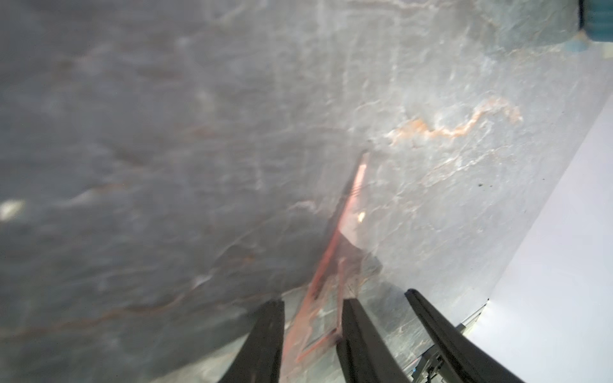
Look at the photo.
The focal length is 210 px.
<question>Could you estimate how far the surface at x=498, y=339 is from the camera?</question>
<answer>approx. 57.5 cm</answer>
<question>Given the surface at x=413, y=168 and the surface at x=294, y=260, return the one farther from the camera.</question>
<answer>the surface at x=413, y=168</answer>
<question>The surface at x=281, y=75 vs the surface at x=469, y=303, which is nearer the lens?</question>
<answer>the surface at x=281, y=75</answer>
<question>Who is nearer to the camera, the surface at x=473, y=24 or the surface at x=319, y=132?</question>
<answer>the surface at x=319, y=132</answer>
